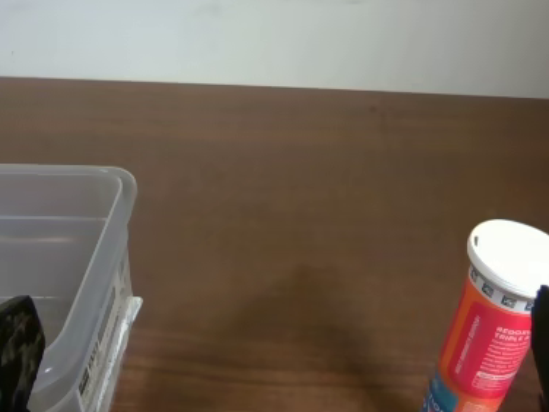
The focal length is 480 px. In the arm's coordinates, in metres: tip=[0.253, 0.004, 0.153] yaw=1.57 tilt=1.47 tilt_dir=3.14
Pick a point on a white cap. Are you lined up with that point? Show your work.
White cap: at (523, 260)
Where the gripper would land if it went straight down: below the picture
Offset right in the picture ≈ 0.086 m
Offset up in the picture ≈ 0.052 m
Picture right, in the arm's axes = (cos(yaw), sin(yaw)) = (cos(1.57), sin(1.57)) = (0.001, 1.000)
Picture up, in the arm's axes = (-sin(yaw), cos(yaw)) = (-1.000, 0.001)
Move = offset right · picture right + offset up · picture up = 0.086 · (0.001, 1.000) + 0.052 · (-1.000, 0.001) = (-0.052, 0.086) m
Target = tip + move = (0.253, 0.004) + (-0.052, 0.086) = (0.201, 0.090) m
Length of the move = √((-0.052)² + 0.086²) = 0.100 m
Lined up (within 0.02 m)? 0.100 ≥ 0.02, so no
